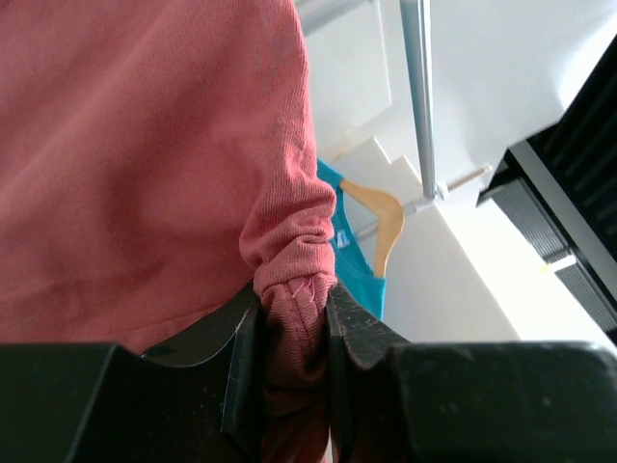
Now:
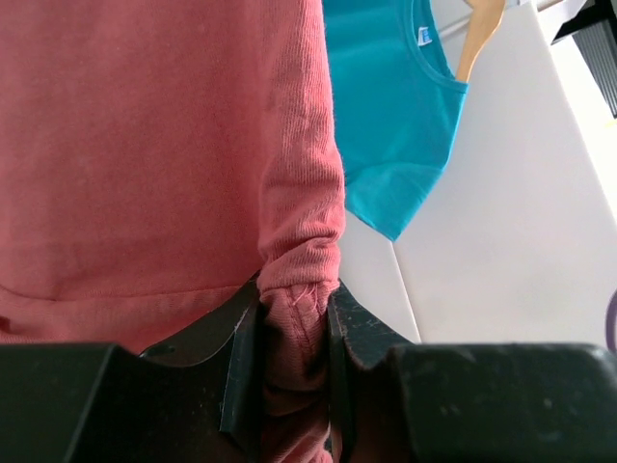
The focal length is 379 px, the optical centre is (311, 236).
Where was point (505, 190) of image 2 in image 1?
hidden
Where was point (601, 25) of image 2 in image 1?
[518, 182]
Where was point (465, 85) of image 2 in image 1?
[383, 280]
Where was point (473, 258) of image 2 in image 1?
hidden
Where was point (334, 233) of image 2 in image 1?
moved
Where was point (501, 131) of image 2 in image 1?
[430, 309]
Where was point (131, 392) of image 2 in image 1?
on the gripper
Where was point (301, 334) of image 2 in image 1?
moved
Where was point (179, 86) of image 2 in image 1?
hidden
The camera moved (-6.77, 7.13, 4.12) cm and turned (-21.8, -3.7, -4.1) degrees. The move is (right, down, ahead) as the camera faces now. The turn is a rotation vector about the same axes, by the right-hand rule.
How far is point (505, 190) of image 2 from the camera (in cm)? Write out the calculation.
Match in image 1: hidden, so can't triangulate
Estimated depth ≈ 70.3 cm
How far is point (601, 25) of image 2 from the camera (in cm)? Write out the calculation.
Match in image 1: (518, 182)
Lens distortion: small
With the camera's turn undone = (518, 182) rotated by (21.8, 3.7, 4.1) degrees = (592, 32)
Parallax in x = 592 − 601 = -9 px, too small to triangulate
Estimated depth ≈ 312.0 cm
